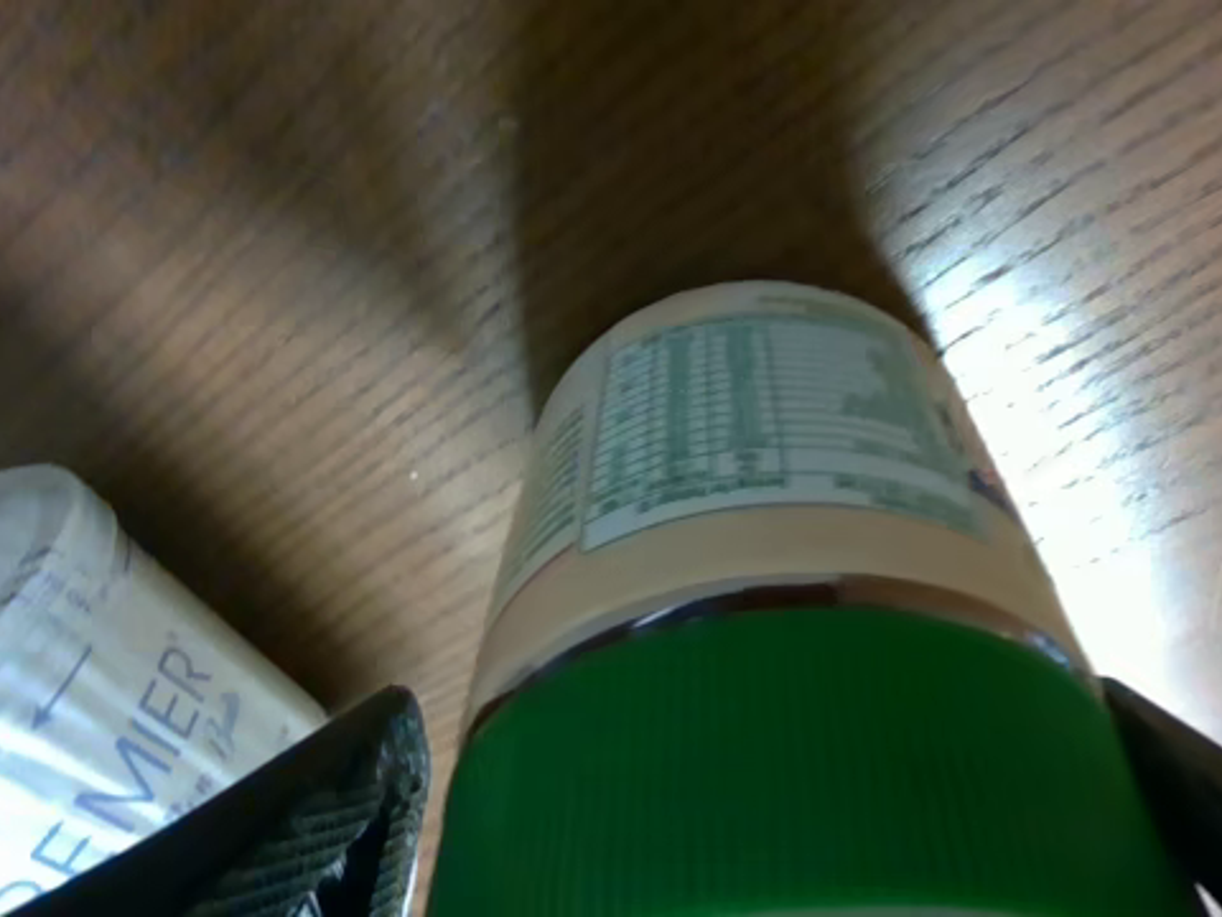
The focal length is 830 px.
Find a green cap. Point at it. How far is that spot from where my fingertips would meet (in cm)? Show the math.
Where the fingertips would meet: pixel (734, 758), depth: about 9.5 cm
Green cap: pixel (798, 760), depth: about 5.6 cm
Ahead = object depth - fingertip depth = 5.6 - 9.5 = -3.9 cm
Right of the fingertips: about 0.4 cm
Down from the fingertips: about -1.4 cm
Total distance = sqrt(ahead^2 + right^2 + down^2) = sqrt((-3.9)^2 + 0.4^2 + (-1.4)^2) = 4.2 cm
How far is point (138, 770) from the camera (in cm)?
10.3
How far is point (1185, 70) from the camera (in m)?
0.100
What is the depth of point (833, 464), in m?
0.078
